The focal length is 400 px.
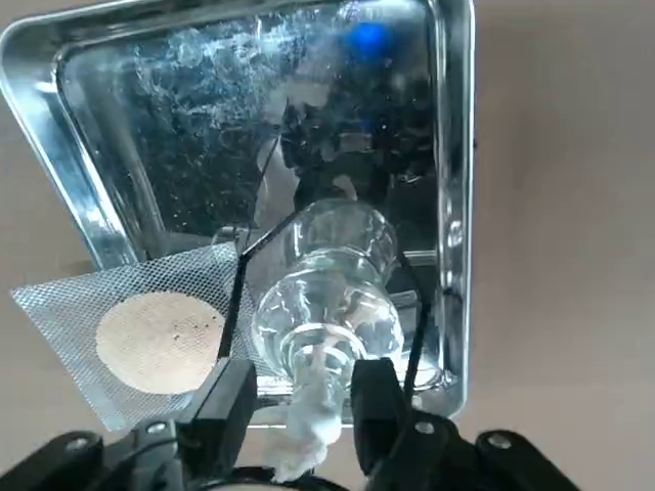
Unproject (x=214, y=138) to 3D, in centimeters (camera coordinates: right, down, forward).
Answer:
(-5.9, -5.6, 20.0)

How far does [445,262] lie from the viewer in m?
0.22

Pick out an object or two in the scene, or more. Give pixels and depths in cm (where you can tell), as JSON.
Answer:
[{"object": "grey square mesh", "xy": [155, 338]}, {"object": "shiny silver tray", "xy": [450, 152], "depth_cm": 18.4}, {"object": "clear glass burner", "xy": [328, 286]}]

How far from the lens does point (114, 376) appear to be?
0.25m

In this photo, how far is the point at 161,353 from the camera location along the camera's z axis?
0.824ft

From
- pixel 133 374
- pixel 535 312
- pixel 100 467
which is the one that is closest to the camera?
pixel 100 467

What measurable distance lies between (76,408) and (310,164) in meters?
0.30

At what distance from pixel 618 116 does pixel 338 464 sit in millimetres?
312

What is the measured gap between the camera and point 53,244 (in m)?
0.25

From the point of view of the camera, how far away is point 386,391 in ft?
0.38

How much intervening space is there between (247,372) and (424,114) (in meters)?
0.14

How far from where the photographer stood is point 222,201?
8.55 inches

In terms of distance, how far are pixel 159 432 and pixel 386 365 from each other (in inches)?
2.80

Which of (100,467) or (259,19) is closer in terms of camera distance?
(100,467)

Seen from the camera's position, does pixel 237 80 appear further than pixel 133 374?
No

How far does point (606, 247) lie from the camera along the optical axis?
0.21m

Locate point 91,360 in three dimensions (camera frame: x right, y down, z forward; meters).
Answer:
(-0.150, 0.070, 0.247)

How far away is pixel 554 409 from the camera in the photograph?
0.27 metres
